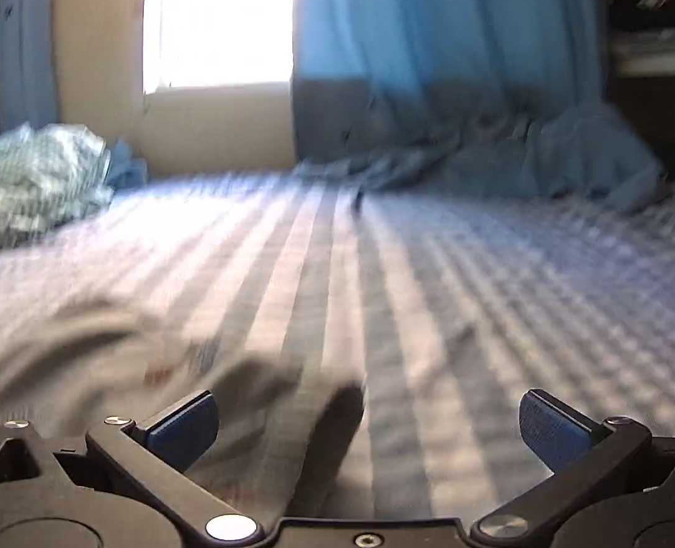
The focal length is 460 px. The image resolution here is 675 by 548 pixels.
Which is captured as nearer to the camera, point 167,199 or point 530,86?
point 167,199

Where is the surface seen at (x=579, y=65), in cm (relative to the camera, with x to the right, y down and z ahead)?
(69.3, -61.5, 112.6)

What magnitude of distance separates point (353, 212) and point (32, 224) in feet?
1.963

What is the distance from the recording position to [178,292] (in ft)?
1.532

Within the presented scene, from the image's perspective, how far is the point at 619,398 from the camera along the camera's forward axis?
0.257 metres

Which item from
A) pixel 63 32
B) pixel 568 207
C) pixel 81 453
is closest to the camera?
pixel 81 453

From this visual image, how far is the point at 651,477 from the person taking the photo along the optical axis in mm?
71

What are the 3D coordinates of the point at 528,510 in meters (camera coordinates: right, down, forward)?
(0.027, 0.034, 0.057)

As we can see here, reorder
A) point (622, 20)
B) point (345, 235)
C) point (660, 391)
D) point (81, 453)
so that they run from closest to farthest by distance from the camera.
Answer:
point (81, 453) < point (660, 391) < point (345, 235) < point (622, 20)

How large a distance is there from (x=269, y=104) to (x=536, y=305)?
1.102 metres

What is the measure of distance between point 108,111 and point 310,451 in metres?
1.439

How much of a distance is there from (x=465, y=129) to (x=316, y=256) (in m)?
0.876

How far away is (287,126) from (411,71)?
393 millimetres

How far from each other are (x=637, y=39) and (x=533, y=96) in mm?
387

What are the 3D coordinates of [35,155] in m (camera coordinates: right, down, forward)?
(-0.623, -0.242, 0.791)

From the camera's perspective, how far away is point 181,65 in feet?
4.453

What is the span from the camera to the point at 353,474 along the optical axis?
0.220 m

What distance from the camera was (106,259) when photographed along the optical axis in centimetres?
59.8

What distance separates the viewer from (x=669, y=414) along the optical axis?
23.1cm

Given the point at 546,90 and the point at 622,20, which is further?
the point at 546,90

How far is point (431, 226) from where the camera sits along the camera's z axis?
700mm

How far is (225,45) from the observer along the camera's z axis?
133.0 cm

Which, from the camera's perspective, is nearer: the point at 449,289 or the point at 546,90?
the point at 449,289
